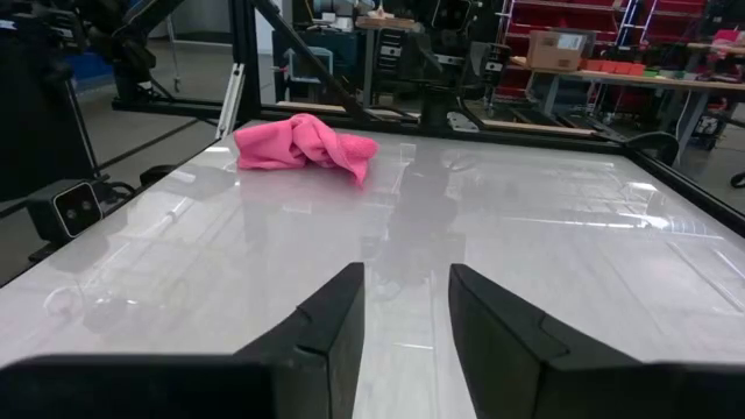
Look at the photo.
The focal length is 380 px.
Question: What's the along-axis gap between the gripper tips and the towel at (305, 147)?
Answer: Around 39.9 cm to go.

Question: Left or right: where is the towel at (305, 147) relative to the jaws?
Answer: Confirmed: left.

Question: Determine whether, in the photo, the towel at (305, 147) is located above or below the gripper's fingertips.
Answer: The towel at (305, 147) appears above the gripper's fingertips in the photo.

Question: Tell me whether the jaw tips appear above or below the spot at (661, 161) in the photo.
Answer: In the photo, the jaw tips are below the spot at (661, 161).

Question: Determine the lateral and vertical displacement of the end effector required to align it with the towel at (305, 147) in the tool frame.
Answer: It's 10.1 cm left and 4.0 cm down in the gripper's frame.

